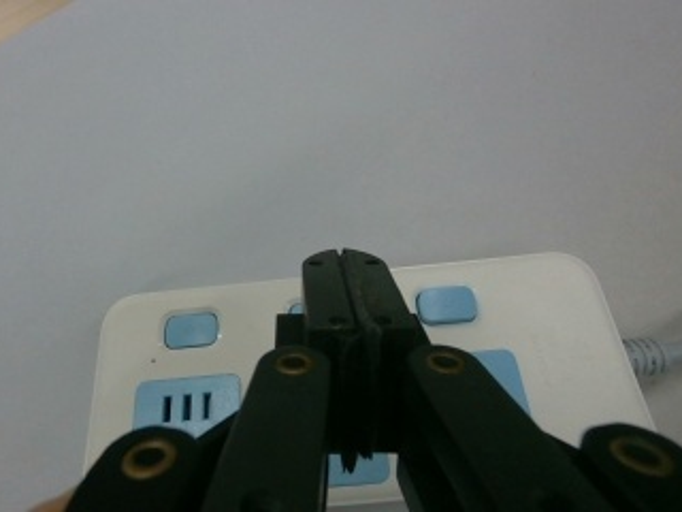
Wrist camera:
Query: Point to the strip, then give the depth in cm. It may not be in the frame, in which case answer skip.
Result: x=542, y=310, 15.6 cm
Query: Relative to the camera, is point x=659, y=48 farther off than point x=56, y=316?
Result: yes
Query: Do you think point x=350, y=395 or point x=258, y=50 is closer to the camera? Tell me briefly.
Result: Point x=350, y=395, by the look of it.
